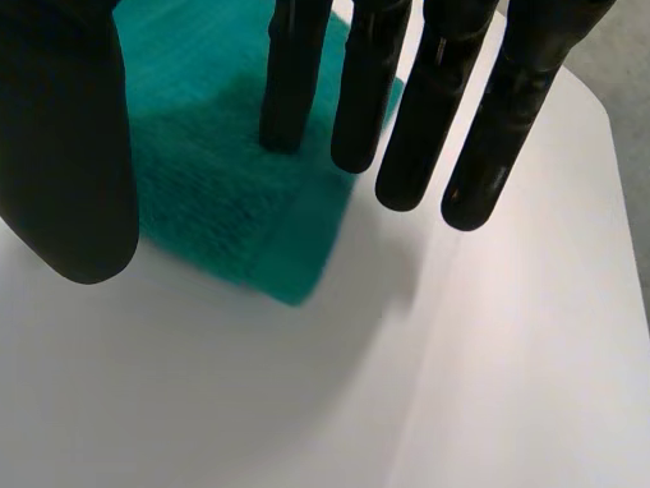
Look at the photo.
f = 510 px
For this image, determine the depth of point [566, 109].
Around 48.1 centimeters.

Is point [625, 55] nearer than 30 centimeters to the camera or not? Return a boolean.
false

Depth to point [631, 160], please.
I'd estimate 62.4 centimeters.

Could you check if point [637, 133] is closer to the camera than 110 centimeters? Return a boolean.
true

